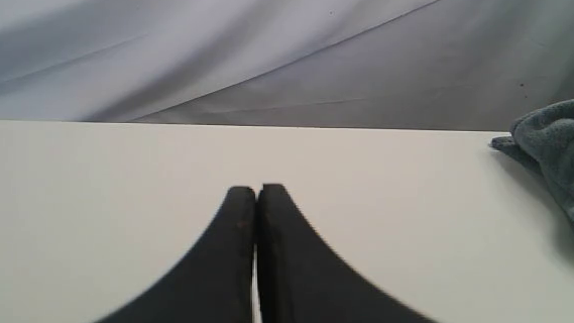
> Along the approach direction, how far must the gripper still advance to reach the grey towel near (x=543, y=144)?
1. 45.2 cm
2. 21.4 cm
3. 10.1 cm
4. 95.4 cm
2
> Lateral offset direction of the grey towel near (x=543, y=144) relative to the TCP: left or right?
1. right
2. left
1
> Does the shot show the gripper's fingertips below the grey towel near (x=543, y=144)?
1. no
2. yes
2
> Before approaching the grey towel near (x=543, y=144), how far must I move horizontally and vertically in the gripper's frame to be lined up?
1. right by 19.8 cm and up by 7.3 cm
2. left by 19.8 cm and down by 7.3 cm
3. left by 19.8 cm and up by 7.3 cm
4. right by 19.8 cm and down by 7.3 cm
4
